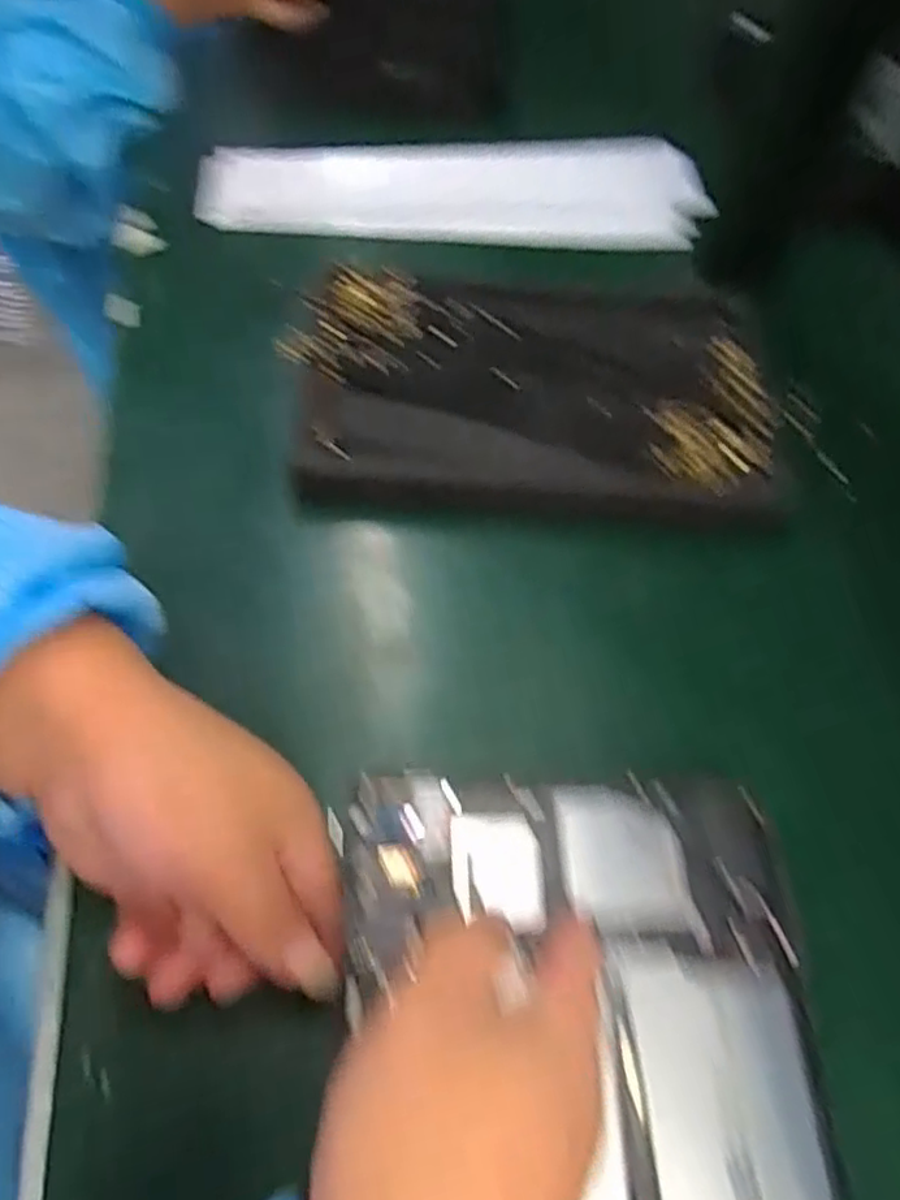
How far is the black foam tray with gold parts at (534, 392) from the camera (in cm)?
42.0
